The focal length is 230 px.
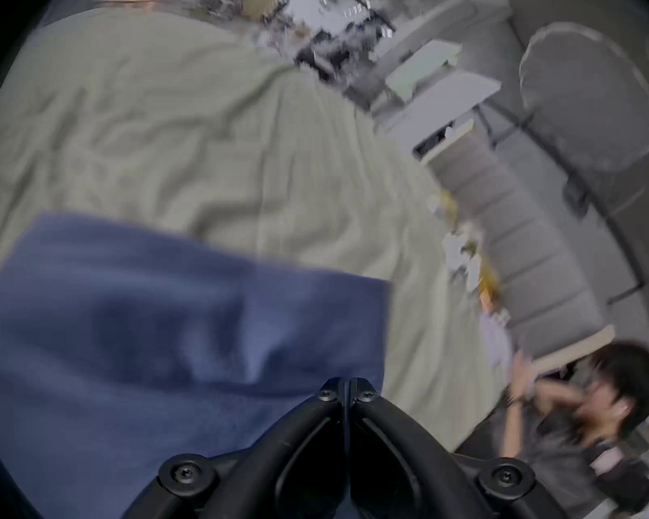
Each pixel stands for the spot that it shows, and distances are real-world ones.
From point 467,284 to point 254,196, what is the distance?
1.784ft

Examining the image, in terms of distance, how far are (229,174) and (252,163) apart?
0.118 ft

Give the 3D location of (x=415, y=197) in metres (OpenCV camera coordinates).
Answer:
(0.260, -0.183, 0.616)

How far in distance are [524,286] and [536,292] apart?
0.051 meters

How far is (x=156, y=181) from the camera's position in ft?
0.448

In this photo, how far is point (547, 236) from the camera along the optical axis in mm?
557

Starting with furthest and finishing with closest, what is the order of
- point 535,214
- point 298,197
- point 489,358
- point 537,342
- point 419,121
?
point 419,121
point 535,214
point 537,342
point 489,358
point 298,197

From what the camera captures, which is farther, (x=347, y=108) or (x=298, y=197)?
(x=347, y=108)

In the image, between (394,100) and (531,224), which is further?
(394,100)

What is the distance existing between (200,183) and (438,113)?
315.8 centimetres

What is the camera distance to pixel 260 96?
1.004ft

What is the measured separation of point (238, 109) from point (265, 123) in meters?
0.042

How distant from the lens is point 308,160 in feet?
0.973

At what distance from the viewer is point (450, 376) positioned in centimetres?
27.8

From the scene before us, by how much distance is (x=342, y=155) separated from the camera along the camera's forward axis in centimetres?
39.5

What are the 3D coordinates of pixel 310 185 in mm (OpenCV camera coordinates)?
(-18, -90, 272)

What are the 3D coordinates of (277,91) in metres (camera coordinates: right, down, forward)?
(-0.097, -0.320, 0.361)

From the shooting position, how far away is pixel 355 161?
16.73 inches

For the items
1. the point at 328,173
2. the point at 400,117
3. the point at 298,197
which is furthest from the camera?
the point at 400,117

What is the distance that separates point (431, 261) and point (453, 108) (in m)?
2.817

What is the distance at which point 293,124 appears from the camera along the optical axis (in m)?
0.325

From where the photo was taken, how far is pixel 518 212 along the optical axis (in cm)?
66.0
